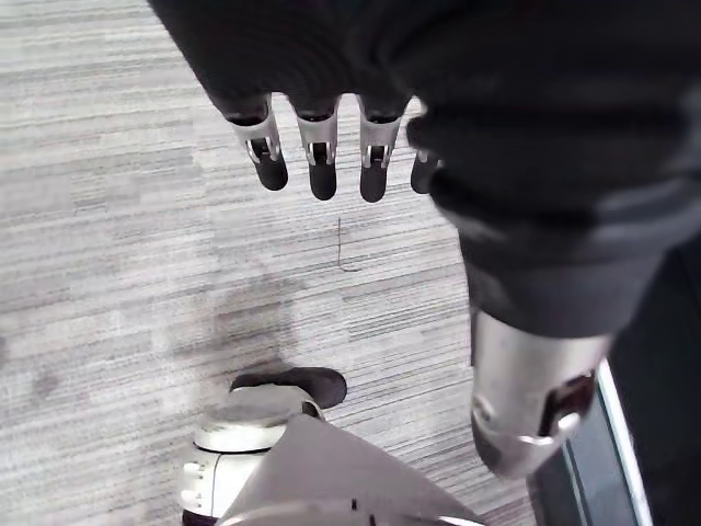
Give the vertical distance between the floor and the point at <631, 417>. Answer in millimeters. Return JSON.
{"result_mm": 137}

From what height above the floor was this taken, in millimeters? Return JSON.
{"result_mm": 594}

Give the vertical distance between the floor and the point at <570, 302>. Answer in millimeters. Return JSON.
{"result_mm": 537}

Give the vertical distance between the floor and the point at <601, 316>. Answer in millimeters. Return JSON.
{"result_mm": 536}

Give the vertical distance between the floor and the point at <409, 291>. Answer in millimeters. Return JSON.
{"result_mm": 0}

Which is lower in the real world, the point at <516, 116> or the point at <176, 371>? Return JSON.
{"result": "point at <176, 371>"}

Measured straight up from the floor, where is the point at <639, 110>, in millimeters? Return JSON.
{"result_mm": 562}

